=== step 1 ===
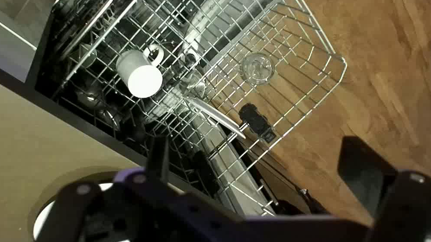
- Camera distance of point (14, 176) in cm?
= 48.5
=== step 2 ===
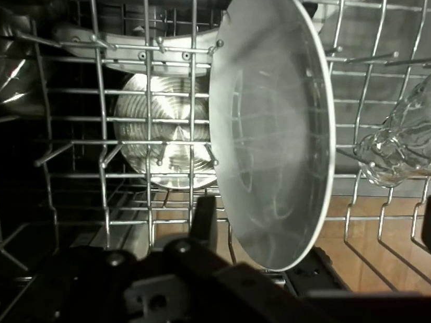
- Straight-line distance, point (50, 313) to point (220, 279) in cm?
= 24.6
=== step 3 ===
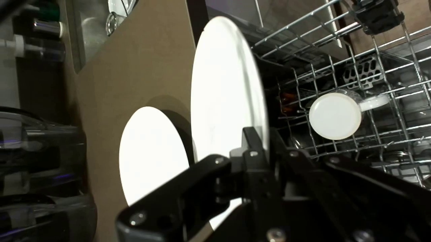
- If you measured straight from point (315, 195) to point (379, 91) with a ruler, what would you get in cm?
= 47.7
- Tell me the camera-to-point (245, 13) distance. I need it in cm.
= 46.9
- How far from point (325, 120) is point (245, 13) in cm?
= 24.6
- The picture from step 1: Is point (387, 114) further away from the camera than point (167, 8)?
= Yes.
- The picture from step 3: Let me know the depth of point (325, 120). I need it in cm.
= 43.1
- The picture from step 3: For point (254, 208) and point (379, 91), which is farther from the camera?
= point (379, 91)
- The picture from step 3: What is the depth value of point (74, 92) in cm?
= 69.7
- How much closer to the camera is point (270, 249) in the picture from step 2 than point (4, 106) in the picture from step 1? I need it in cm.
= 15.8
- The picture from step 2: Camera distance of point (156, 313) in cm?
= 11.6
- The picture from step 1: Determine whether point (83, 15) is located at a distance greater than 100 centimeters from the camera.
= No.
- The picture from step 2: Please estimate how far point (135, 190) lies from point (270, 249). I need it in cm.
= 19.2
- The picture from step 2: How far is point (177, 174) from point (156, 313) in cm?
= 27.3
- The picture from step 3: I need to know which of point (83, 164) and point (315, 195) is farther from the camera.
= point (83, 164)
